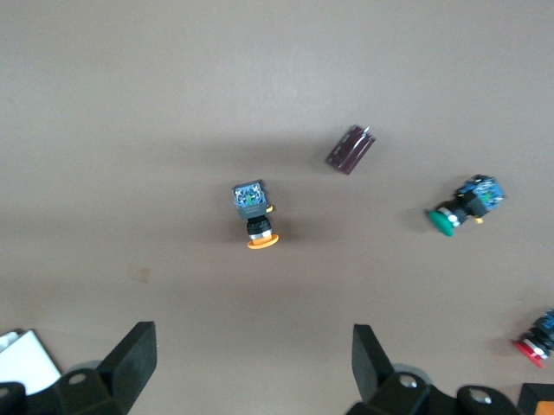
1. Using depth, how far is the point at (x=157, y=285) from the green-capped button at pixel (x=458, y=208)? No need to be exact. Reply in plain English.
The point at (x=157, y=285) and the green-capped button at pixel (x=458, y=208) sit about 39 centimetres from each other.
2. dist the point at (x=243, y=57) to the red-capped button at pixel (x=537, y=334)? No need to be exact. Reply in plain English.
Going straight from the point at (x=243, y=57) to the red-capped button at pixel (x=537, y=334) covers 51 centimetres.
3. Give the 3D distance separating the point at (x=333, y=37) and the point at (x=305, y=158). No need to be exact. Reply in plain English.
The point at (x=333, y=37) and the point at (x=305, y=158) sit about 14 centimetres from each other.
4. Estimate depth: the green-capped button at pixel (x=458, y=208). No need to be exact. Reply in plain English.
From the viewpoint of this photo, the green-capped button at pixel (x=458, y=208) is 39 centimetres away.
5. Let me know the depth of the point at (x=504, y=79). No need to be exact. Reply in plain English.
The distance from the camera to the point at (x=504, y=79) is 37 centimetres.
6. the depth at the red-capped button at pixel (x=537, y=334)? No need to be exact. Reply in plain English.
In this image, the depth of the red-capped button at pixel (x=537, y=334) is roughly 44 centimetres.
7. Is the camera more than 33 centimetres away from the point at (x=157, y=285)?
yes
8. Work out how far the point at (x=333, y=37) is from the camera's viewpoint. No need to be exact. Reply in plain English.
The camera is separated from the point at (x=333, y=37) by 37 centimetres.
